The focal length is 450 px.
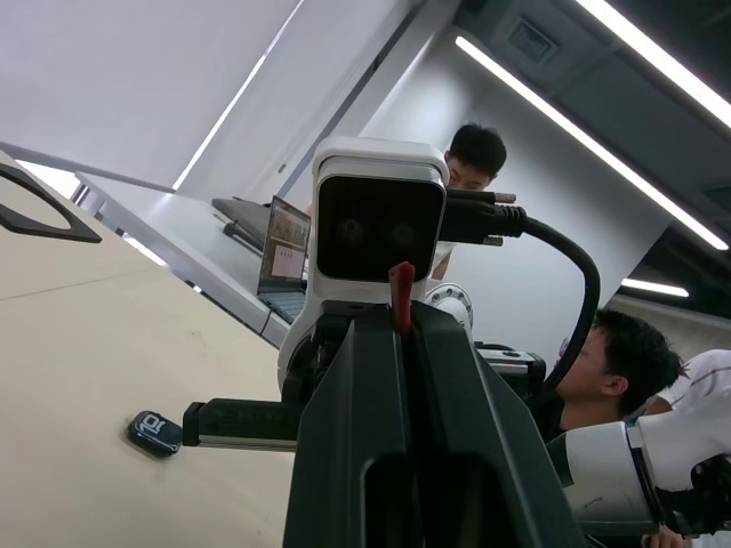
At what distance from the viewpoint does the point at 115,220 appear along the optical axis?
3.341ft

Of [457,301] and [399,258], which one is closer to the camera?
[399,258]

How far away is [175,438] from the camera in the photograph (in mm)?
344

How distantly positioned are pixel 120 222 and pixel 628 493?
1054mm

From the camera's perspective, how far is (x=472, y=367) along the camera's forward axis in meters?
0.069

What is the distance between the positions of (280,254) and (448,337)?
108.7 centimetres

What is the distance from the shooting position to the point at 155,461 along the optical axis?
0.322m

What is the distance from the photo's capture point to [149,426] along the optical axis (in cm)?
34.0

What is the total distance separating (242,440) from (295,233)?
109.0 centimetres

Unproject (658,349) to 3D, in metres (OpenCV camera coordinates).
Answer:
(0.685, 0.166, 0.953)

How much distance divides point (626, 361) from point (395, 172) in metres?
1.040

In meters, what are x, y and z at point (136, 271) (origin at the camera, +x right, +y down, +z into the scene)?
(-0.287, -0.005, 0.604)

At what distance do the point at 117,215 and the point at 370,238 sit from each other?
1.020m

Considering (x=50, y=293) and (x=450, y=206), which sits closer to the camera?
(x=450, y=206)

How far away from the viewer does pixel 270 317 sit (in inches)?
39.46

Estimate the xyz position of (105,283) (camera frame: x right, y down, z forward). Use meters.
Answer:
(-0.279, 0.010, 0.514)

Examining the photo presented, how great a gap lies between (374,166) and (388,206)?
1.4cm

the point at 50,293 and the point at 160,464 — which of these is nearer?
the point at 160,464

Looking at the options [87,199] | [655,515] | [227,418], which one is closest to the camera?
[227,418]

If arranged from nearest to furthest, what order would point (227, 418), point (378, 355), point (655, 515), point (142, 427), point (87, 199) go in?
point (378, 355), point (227, 418), point (655, 515), point (142, 427), point (87, 199)

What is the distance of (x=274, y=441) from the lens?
161 millimetres

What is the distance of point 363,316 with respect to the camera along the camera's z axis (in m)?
0.085

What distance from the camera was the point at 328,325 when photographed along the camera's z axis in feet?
0.482
